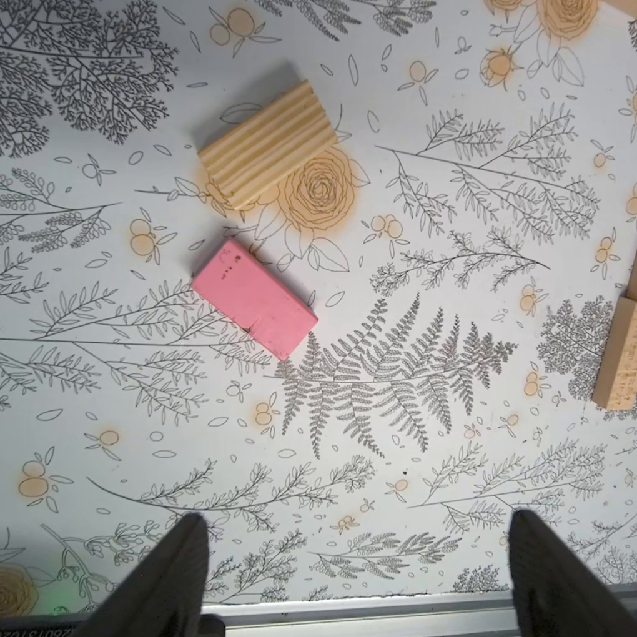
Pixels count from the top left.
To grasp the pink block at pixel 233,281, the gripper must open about 3 centimeters.
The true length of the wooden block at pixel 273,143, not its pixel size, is 6 centimeters.
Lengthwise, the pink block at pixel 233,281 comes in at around 6 centimeters.
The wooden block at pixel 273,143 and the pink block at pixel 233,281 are 6 centimeters apart.
